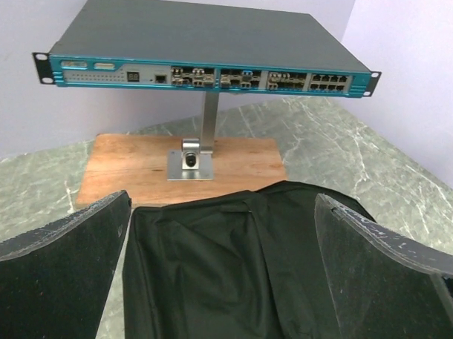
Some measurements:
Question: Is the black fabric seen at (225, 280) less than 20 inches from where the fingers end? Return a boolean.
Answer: True

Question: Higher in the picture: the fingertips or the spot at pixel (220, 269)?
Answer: The fingertips

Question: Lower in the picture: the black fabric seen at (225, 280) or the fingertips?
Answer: The black fabric seen at (225, 280)

